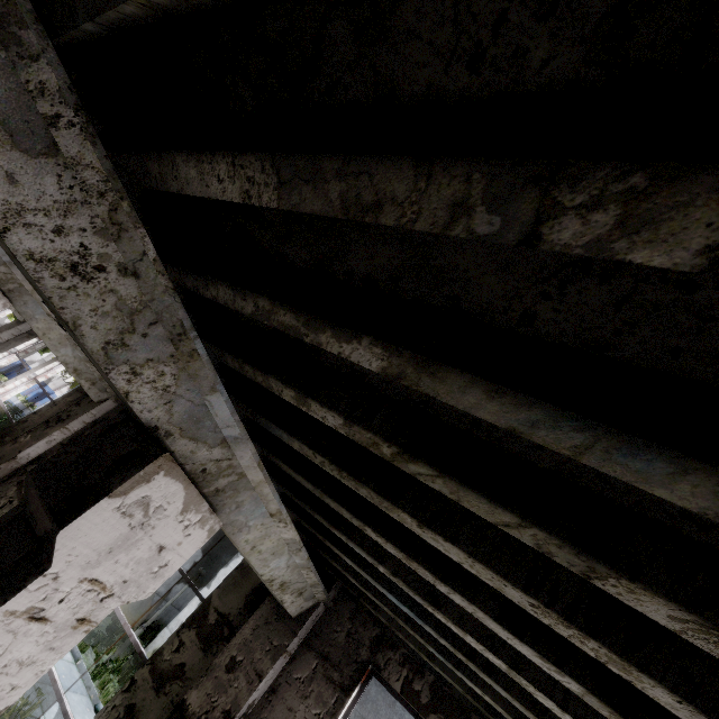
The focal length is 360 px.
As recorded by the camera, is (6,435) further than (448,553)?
Yes

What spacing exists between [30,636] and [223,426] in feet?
4.06

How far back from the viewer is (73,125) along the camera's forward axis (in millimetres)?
1186

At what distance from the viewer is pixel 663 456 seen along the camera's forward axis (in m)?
0.75

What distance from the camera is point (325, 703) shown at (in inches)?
142

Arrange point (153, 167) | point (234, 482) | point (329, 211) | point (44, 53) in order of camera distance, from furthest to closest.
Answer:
1. point (234, 482)
2. point (153, 167)
3. point (44, 53)
4. point (329, 211)

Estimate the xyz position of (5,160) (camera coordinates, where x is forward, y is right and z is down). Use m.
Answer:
(1.18, -1.16, -0.65)

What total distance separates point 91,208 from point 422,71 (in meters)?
1.27

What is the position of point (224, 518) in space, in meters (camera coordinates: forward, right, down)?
(2.59, -0.97, 1.14)

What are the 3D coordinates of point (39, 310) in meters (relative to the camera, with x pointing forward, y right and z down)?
(6.04, -5.37, -0.82)

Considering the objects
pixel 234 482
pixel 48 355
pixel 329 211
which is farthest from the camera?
pixel 48 355

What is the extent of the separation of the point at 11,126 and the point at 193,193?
539 mm

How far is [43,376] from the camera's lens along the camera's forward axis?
9070 mm

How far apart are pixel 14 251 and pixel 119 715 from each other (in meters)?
4.90

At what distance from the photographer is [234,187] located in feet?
3.87

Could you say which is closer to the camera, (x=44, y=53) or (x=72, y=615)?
(x=44, y=53)

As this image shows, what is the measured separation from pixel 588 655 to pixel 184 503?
219cm

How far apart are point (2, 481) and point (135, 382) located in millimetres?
7200

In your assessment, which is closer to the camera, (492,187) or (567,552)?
(492,187)

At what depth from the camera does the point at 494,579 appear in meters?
1.56

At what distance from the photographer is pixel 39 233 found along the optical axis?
1.31 metres

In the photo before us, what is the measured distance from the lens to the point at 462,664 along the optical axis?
2.89 metres

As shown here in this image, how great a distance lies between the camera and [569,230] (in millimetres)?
629
